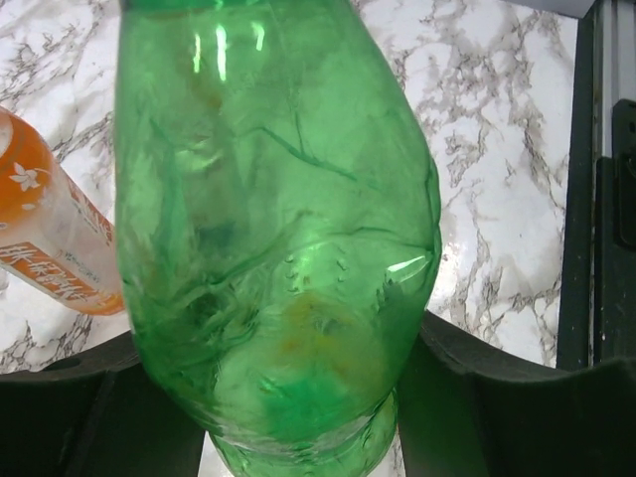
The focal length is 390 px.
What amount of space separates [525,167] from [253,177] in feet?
1.343

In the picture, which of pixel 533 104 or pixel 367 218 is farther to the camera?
pixel 533 104

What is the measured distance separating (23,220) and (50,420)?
0.583ft

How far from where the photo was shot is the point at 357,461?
10.3 cm

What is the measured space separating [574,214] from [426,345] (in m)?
0.385

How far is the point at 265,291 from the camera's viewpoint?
7.8 cm

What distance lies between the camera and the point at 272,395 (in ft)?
0.279

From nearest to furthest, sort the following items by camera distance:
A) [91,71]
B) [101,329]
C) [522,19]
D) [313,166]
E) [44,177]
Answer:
[313,166], [44,177], [101,329], [91,71], [522,19]

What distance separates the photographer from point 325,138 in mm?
76

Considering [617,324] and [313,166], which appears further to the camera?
[617,324]

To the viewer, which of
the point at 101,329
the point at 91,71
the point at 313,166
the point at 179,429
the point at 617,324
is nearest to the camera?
the point at 313,166

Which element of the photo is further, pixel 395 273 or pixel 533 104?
pixel 533 104

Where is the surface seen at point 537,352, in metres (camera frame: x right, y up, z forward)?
(0.182, -0.091, 0.324)

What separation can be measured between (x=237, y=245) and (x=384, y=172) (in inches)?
1.30

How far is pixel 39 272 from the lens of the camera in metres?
0.226

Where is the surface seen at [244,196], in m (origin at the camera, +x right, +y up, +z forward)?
(-0.015, 0.009, 0.075)

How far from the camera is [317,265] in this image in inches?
3.08

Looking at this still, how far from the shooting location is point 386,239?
3.20 inches

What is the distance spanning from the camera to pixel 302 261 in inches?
3.06

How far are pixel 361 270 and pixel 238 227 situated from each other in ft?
0.086

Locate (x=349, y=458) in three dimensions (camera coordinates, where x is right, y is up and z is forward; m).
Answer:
(0.008, -0.057, 0.102)

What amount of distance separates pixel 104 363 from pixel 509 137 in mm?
451

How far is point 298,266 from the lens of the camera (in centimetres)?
7.8
